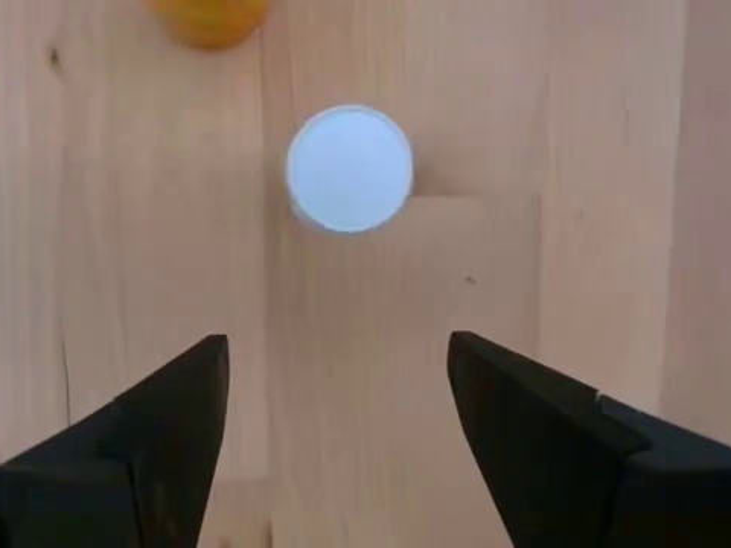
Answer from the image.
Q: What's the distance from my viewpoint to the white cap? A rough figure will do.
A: about 10 cm
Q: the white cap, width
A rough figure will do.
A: about 3 cm
